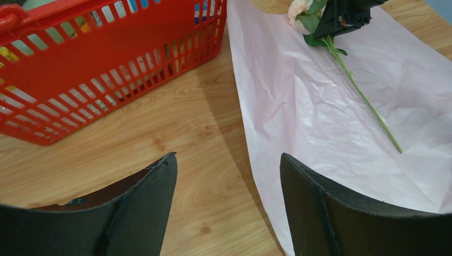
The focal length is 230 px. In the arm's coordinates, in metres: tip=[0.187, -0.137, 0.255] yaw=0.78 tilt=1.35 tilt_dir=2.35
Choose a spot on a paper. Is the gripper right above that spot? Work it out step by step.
Paper: pixel (309, 119)
Where the gripper would land: (224, 209)
Error right in the picture ≈ 0.161 m
Error up in the picture ≈ 0.167 m
Picture right, in the arm's axes = (cos(yaw), sin(yaw)) = (cos(0.78), sin(0.78)) = (0.711, 0.703)
Picture up, in the arm's axes = (-sin(yaw), cos(yaw)) = (-0.703, 0.711)
Move = error right × picture right + error up × picture up = 0.161 × (0.711, 0.703) + 0.167 × (-0.703, 0.711) = (-0.003, 0.232) m
New position = tip + move = (0.187, -0.137) + (-0.003, 0.232) = (0.184, 0.095) m
Distance to move = √((-0.003)² + 0.232²) = 0.232 m
Lined up (within 0.02 m)? 0.232 ≥ 0.02, so no
